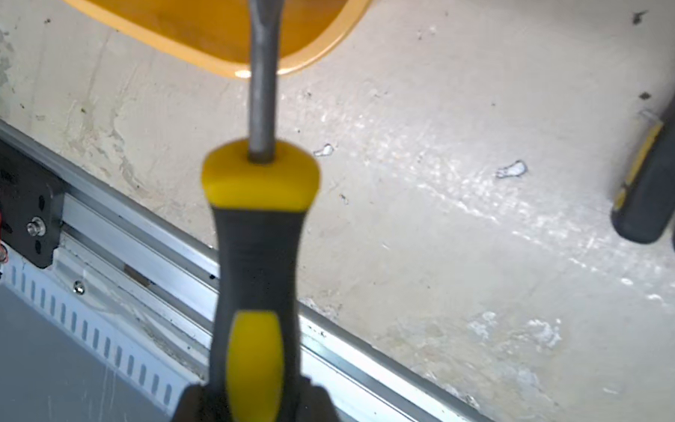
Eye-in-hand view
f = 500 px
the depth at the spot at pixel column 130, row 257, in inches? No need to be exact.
13in
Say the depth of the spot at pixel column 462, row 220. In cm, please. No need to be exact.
23cm
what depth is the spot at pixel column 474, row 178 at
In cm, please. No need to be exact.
23cm
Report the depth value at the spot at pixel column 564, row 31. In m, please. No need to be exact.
0.19m
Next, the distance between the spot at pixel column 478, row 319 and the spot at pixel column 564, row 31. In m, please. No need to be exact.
0.12m
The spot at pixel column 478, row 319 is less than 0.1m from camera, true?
nope
